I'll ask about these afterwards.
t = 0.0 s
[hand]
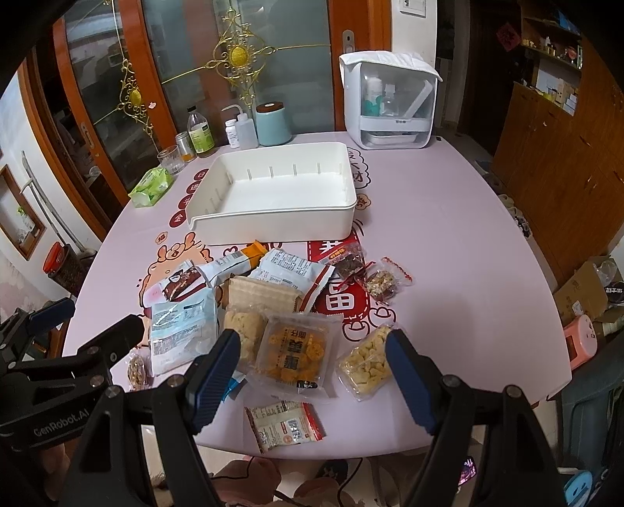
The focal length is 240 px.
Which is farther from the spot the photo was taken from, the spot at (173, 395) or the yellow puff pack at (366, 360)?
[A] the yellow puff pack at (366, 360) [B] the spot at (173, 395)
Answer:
[A]
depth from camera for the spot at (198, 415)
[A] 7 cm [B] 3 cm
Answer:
[A]
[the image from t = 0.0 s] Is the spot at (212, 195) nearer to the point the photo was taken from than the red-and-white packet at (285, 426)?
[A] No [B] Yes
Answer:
[A]
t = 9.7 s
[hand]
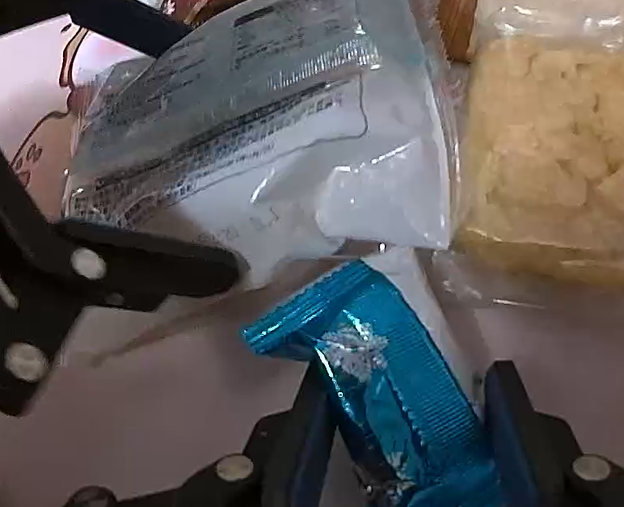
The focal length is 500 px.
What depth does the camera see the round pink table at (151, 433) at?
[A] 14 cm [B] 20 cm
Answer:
[A]
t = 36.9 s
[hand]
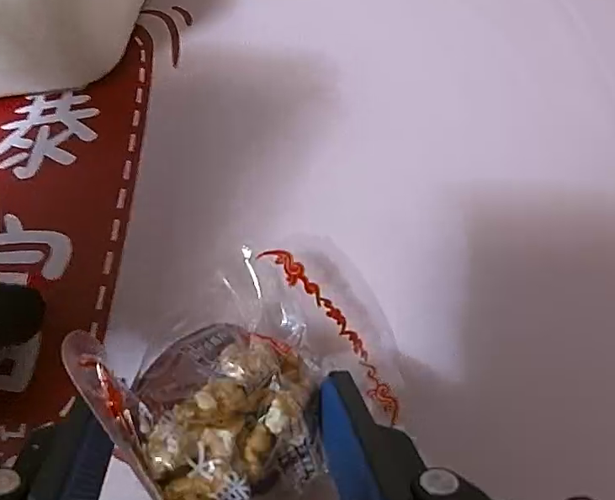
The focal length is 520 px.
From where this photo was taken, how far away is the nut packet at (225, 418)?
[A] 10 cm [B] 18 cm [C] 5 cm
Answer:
[A]
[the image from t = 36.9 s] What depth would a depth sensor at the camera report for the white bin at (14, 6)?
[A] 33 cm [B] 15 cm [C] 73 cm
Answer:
[B]
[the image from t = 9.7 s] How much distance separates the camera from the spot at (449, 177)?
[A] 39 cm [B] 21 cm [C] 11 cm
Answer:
[C]
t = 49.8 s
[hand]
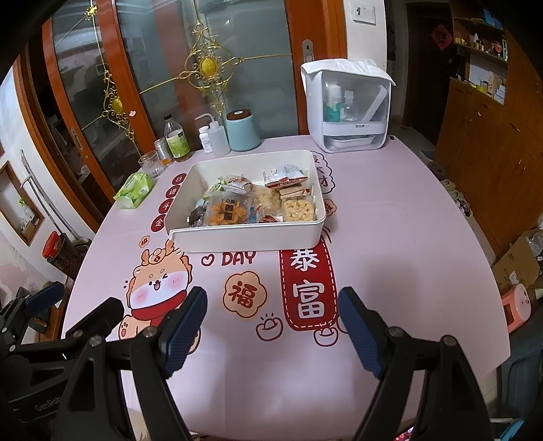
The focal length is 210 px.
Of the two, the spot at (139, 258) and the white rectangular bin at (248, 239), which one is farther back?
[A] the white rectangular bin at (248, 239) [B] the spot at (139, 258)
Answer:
[B]
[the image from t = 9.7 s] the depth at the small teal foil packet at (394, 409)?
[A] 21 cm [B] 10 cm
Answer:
[B]
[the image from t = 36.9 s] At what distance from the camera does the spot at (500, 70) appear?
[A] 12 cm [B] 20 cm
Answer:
[B]
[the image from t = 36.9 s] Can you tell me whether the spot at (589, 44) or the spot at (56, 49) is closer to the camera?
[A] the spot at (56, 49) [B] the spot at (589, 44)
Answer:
[A]
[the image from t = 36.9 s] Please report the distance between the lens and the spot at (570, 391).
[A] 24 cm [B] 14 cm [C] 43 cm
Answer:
[B]
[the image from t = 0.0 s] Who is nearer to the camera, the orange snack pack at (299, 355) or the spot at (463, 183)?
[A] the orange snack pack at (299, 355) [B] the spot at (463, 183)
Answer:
[A]
